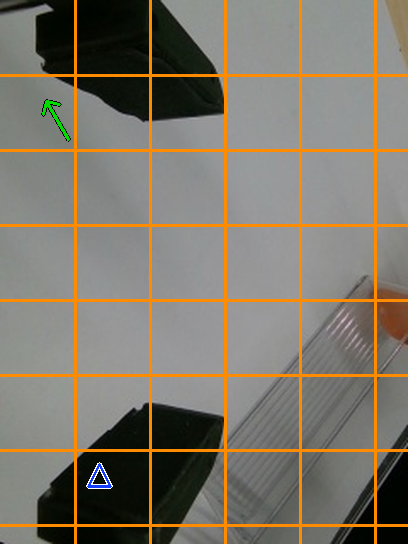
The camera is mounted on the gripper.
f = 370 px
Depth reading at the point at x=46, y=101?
19.8 cm
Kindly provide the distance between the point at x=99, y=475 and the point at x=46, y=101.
19.3 cm
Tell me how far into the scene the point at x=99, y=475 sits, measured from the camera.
8.1 cm
